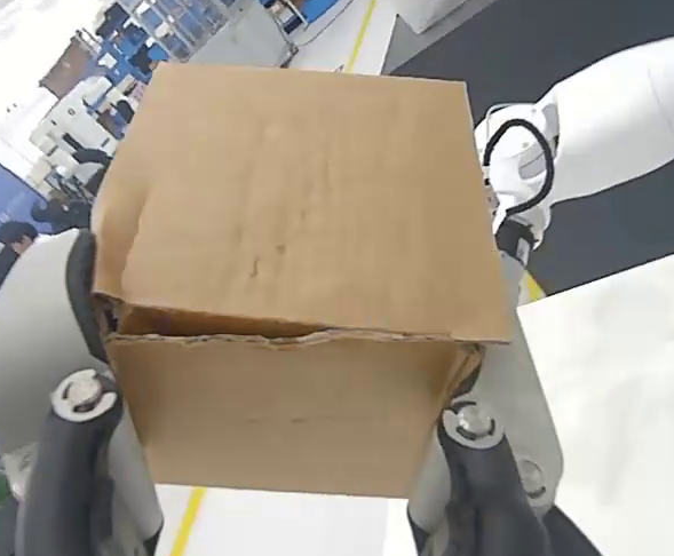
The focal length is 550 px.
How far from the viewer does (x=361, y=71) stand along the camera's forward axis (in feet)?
14.680

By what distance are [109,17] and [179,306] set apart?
849.9cm

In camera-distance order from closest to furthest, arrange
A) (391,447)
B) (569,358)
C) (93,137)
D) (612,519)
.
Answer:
(391,447) → (612,519) → (569,358) → (93,137)

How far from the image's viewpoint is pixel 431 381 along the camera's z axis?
0.325ft

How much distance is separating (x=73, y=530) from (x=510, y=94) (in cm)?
126.9

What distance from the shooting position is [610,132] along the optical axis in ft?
1.646

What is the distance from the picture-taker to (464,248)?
0.103 m

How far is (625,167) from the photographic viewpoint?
51.8 centimetres

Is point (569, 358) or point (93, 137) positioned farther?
point (93, 137)

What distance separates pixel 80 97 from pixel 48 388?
5368mm

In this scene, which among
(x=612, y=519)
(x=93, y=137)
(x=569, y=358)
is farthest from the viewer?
(x=93, y=137)

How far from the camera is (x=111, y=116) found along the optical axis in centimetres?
486.5

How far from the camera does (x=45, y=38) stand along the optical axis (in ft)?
24.193

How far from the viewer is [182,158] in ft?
0.367

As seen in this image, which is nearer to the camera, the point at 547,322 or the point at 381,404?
the point at 381,404

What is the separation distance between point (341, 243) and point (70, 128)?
16.744 feet

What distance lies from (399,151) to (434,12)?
4.094 feet

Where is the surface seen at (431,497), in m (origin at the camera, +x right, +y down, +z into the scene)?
(0.016, 0.037, 0.094)

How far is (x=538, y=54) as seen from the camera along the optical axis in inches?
44.29

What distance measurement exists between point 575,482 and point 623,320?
218mm

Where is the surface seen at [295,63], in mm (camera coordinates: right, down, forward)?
(-467, -2442, 6230)

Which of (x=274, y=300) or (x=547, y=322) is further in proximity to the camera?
(x=547, y=322)

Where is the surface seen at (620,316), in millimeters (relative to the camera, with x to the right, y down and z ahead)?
(361, 49, 728)
